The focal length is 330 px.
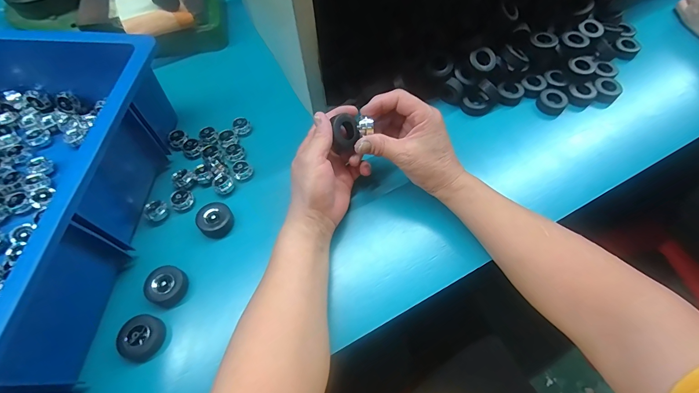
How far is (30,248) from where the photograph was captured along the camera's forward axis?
0.250m

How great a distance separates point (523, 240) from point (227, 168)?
1.119ft

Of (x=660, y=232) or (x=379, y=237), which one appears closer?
(x=379, y=237)

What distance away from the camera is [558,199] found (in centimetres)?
38.7

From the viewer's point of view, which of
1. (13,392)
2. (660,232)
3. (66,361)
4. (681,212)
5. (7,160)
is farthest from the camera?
(660,232)

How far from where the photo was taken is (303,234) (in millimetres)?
306

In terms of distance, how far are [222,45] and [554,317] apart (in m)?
0.594

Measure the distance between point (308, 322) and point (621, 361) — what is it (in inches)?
10.32

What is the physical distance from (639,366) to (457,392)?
0.286 meters

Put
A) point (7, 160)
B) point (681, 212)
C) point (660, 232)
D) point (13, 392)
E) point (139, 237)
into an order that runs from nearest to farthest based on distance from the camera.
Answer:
point (13, 392) → point (139, 237) → point (7, 160) → point (681, 212) → point (660, 232)

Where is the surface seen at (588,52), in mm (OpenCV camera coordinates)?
(348, -210, 469)

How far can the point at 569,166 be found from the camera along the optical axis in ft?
1.336

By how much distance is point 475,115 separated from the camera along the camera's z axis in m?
0.450

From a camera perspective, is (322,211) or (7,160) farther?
(7,160)

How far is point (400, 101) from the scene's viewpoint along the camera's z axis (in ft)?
1.097

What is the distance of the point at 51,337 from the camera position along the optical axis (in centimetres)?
27.1

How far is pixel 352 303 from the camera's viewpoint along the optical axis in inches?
12.93

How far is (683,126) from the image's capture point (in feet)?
1.399

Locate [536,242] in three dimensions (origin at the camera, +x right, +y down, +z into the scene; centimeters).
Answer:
(17.4, 4.3, 29.9)

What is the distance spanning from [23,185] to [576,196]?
64.5 cm

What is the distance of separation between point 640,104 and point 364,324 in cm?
49.1

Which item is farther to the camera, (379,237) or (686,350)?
(379,237)

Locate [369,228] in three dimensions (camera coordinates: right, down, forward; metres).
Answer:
(0.022, 0.037, 0.368)
